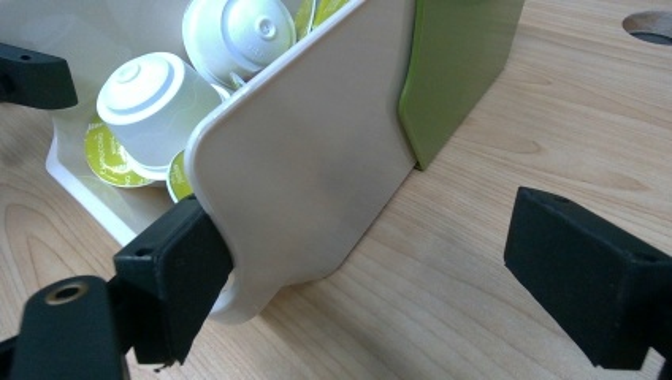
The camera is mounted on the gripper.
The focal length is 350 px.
estimated depth of point column 219, row 122 - 6.6 cm.
range to point column 56, row 159 - 15.7 cm.
point column 603, row 190 depth from viewpoint - 17.5 cm.
point column 373, row 254 z distance from camera - 16.9 cm.
